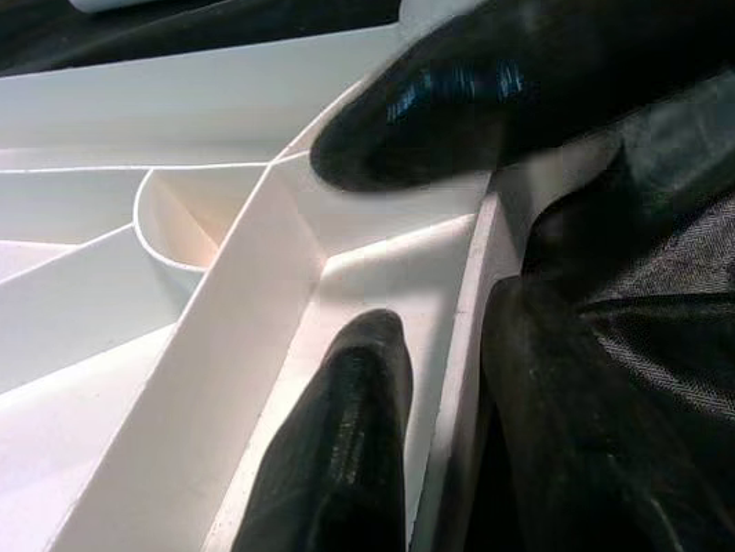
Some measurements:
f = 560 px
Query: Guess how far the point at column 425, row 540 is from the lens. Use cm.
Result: 7.3 cm
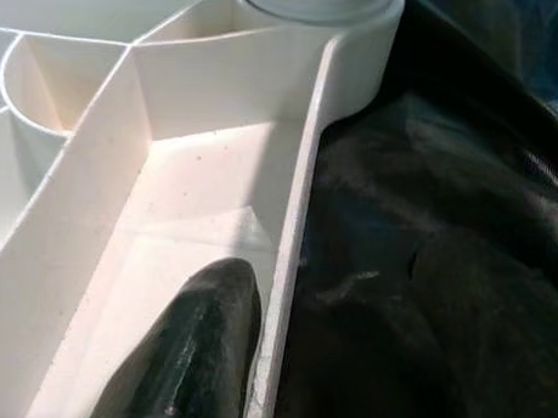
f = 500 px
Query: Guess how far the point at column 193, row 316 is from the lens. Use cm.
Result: 7.3 cm
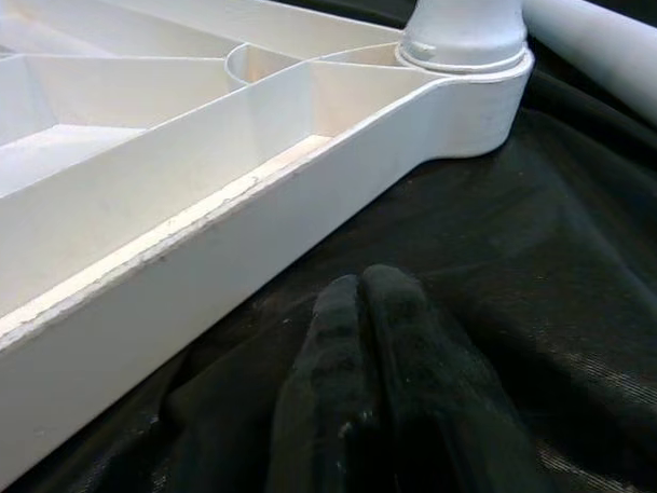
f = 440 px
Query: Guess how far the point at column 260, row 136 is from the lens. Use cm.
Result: 16.9 cm
